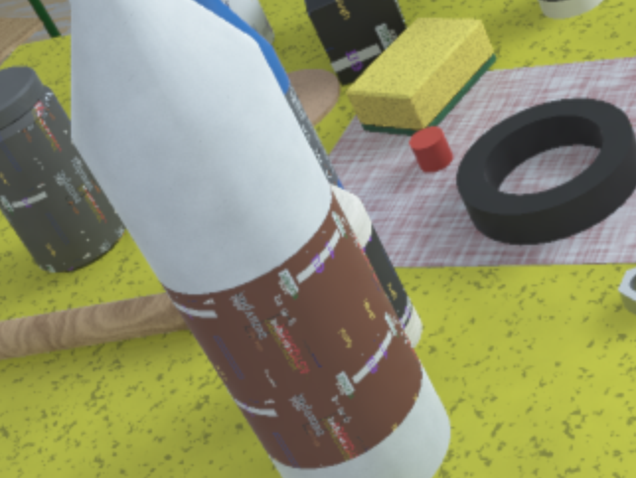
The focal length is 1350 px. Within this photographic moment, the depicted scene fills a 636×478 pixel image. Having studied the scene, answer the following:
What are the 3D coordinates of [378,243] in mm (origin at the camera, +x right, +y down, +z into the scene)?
(33, 3, 729)

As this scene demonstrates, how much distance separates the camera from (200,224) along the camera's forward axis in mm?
569

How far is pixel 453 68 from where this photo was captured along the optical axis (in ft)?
3.040

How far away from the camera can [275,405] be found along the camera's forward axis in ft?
2.070

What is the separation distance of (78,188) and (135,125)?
407 mm

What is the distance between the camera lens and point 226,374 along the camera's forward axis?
0.633 meters

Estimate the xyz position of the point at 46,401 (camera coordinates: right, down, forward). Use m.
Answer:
(-0.166, 0.099, 0.865)

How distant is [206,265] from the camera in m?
0.582

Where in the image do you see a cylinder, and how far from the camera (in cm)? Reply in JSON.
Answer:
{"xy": [431, 149], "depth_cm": 87.0}

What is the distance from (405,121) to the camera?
3.013 feet

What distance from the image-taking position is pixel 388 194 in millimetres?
884

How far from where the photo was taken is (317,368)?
61.7 centimetres
